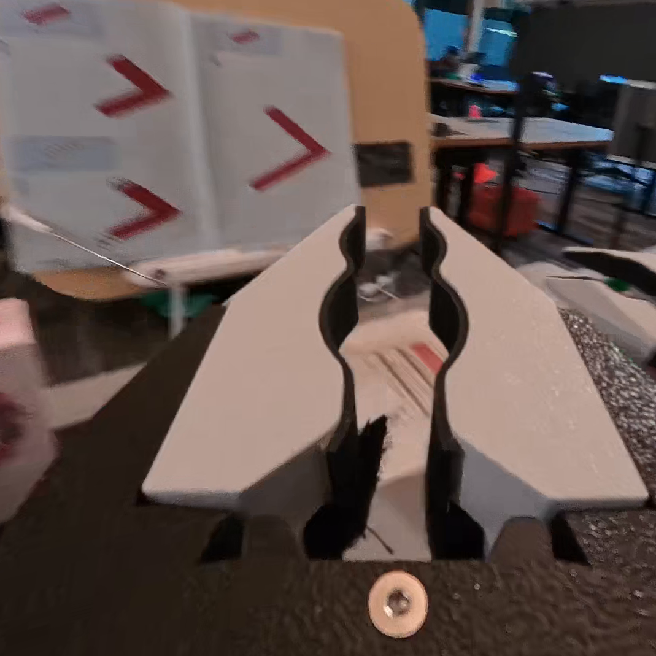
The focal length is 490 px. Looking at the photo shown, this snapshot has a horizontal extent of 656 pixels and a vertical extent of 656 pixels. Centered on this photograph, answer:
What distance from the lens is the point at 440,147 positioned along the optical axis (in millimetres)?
1930

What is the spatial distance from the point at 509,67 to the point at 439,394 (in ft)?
1.945

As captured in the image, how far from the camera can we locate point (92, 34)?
11.97 inches

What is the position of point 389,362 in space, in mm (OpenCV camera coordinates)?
(74, 32, 563)

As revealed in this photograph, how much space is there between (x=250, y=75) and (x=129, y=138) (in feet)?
0.332

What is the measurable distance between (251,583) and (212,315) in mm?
51

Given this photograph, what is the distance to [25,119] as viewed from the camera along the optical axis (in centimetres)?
31.1

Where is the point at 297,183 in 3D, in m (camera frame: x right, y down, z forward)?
(-0.022, -0.122, 0.399)

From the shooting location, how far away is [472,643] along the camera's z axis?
5.0cm

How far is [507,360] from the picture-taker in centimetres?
8.1

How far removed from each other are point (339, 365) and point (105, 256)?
1.021ft

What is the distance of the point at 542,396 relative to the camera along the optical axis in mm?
75

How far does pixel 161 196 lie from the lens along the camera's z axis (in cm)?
35.3

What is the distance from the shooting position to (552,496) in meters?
0.064

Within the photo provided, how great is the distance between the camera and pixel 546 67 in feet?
1.617

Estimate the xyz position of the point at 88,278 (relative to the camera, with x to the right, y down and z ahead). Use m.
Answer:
(-0.157, -0.039, 0.355)
